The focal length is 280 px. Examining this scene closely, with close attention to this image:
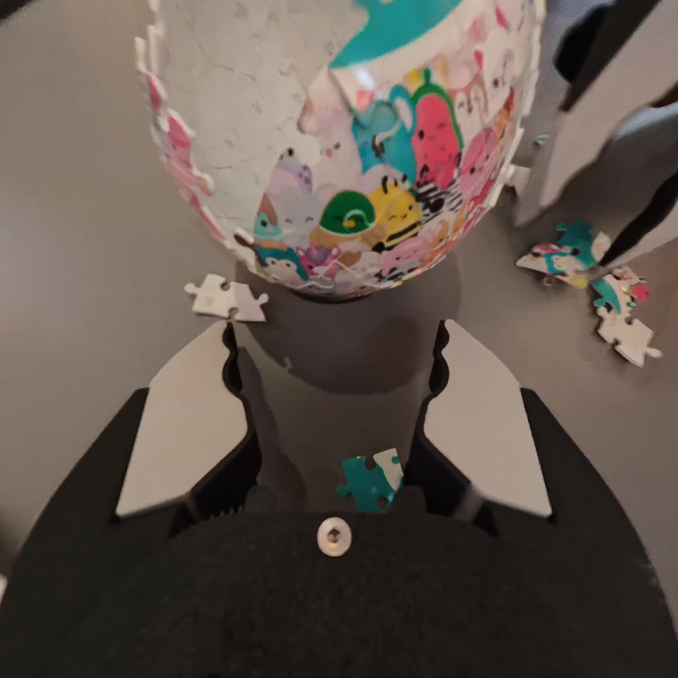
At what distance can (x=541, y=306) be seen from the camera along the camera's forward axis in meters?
0.175

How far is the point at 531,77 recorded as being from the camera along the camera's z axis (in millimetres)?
76

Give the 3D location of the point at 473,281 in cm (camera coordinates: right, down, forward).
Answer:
(8.3, -3.6, 17.6)

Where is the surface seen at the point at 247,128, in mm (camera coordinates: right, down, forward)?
(-20, -47, 63)

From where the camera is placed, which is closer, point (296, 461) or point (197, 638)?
point (197, 638)

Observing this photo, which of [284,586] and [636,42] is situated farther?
[636,42]

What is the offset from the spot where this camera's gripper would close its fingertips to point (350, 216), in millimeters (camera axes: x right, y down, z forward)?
(4, -21, -71)

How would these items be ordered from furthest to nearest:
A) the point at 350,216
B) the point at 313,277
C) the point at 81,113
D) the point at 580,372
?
the point at 81,113 → the point at 580,372 → the point at 313,277 → the point at 350,216

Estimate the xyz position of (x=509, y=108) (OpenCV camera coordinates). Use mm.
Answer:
(43, -58, 72)

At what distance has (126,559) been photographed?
49mm

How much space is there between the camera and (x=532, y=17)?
0.218ft

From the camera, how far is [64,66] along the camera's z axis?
0.645ft

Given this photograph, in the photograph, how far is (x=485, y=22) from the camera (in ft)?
0.190

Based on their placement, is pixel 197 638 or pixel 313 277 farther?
pixel 313 277

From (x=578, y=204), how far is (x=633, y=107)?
0.269ft

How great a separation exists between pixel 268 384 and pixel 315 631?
118 millimetres

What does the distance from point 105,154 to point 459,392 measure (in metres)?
0.247

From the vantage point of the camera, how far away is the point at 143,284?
0.525 feet

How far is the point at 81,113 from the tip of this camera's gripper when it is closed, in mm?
223

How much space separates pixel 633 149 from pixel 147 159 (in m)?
0.347

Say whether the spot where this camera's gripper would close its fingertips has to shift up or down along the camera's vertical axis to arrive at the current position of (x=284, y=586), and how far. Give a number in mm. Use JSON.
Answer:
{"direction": "down", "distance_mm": 47}

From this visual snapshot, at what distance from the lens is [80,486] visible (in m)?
0.060

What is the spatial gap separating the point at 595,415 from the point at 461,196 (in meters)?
0.160

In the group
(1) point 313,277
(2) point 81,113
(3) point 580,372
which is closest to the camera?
(1) point 313,277

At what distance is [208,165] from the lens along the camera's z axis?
0.235ft

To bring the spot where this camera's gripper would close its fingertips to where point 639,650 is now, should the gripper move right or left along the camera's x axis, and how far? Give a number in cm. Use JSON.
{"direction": "right", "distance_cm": 4.4}

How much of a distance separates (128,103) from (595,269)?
329 mm
